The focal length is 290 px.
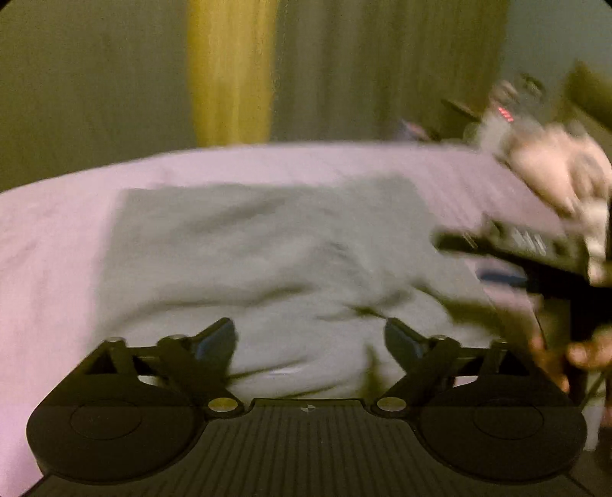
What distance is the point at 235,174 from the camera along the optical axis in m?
0.424

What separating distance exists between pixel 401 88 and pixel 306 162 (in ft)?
3.113

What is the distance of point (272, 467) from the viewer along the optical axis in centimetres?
4.2

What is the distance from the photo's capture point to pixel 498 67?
3.589 ft

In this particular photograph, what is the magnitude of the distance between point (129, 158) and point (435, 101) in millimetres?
1407

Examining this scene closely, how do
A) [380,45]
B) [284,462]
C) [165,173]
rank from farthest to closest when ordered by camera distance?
[380,45] > [165,173] > [284,462]

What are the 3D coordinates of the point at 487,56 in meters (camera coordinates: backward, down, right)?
(-1.038, -1.021, 0.935)

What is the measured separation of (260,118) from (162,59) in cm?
46.3

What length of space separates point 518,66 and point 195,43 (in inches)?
67.49

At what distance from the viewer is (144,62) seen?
73.7 cm

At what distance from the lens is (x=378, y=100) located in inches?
44.25

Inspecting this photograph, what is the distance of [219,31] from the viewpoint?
763 mm

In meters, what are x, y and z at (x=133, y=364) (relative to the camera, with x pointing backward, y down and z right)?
(-0.077, 0.038, -0.058)

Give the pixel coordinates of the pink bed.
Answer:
(57, 249)

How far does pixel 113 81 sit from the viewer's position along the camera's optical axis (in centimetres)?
73.1

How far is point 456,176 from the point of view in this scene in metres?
0.525

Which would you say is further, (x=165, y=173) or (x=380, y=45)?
(x=380, y=45)

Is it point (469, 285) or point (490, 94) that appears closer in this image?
point (469, 285)
